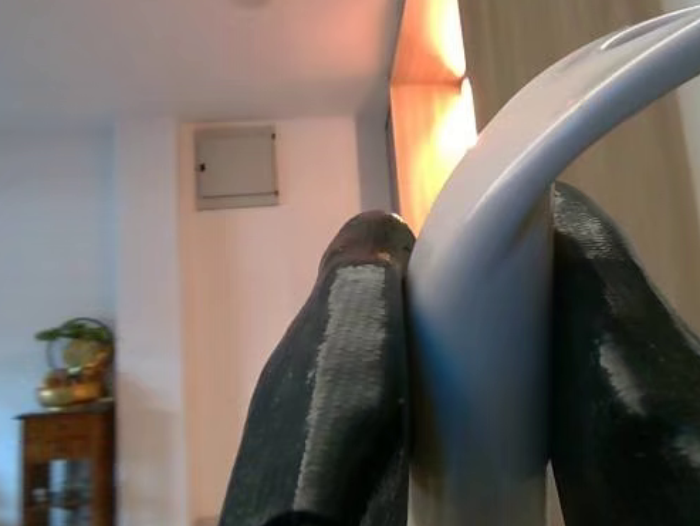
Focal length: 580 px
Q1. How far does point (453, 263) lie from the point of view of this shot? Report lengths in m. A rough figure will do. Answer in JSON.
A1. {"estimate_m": 0.06}

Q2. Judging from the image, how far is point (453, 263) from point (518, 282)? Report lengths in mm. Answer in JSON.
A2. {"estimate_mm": 8}

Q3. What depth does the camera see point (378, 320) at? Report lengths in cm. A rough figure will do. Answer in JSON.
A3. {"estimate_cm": 6}

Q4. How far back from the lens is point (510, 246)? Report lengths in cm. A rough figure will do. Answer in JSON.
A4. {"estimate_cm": 6}

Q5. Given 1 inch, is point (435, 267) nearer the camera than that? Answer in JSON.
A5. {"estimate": false}

